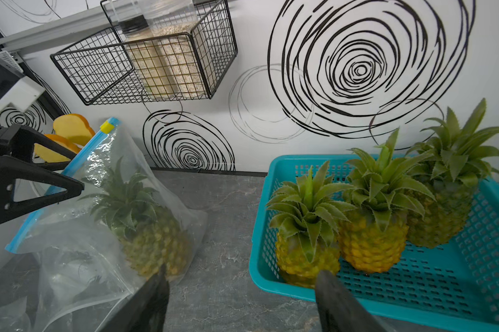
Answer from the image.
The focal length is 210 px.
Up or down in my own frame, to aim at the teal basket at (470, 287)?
down

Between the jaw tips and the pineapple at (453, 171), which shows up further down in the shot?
the jaw tips

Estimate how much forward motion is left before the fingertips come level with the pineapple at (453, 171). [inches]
6.5

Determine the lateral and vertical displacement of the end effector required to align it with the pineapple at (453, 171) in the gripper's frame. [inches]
10.2 to the right / 1.5 down

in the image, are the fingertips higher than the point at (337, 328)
yes

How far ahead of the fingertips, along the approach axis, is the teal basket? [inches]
5.6

